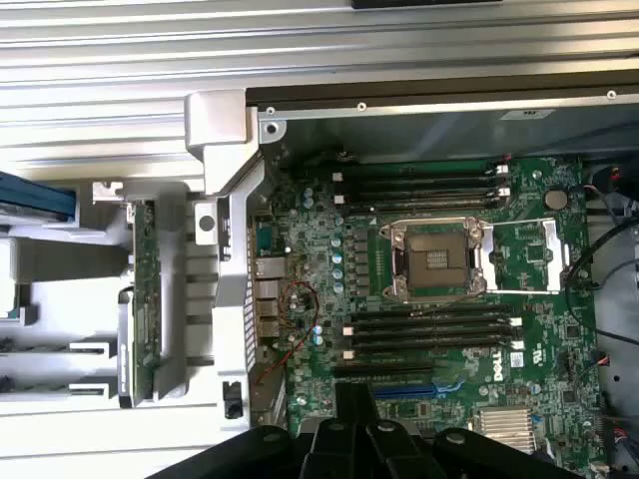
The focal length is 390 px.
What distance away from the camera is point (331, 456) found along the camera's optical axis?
0.289ft

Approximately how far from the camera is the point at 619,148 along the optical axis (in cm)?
34.4

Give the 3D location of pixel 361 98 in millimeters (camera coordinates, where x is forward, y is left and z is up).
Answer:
(215, -24, 80)

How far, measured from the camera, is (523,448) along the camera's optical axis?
346 millimetres

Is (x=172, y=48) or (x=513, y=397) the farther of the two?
(x=172, y=48)

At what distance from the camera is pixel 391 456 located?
0.294 feet

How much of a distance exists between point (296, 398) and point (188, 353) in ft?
0.370

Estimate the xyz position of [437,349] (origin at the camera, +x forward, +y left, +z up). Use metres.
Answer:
(0.359, -0.109, -0.097)

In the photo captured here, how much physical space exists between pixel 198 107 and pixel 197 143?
20mm

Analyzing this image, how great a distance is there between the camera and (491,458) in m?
0.092

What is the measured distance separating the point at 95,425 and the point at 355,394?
352mm

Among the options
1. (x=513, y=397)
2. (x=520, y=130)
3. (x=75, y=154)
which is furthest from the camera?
(x=75, y=154)

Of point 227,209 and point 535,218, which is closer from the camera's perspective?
point 227,209

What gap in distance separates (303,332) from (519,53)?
1.128 ft

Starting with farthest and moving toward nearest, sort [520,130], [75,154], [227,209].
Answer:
[75,154] > [520,130] > [227,209]

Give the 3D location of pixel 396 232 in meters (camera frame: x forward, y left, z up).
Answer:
(0.360, -0.071, 0.011)

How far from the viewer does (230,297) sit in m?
0.214

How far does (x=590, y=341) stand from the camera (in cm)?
35.9

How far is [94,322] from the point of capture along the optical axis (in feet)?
1.210

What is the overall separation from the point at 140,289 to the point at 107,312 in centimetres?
9.2

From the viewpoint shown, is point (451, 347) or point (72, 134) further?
point (72, 134)

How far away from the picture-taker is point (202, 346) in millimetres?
379

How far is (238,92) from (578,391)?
38.5cm
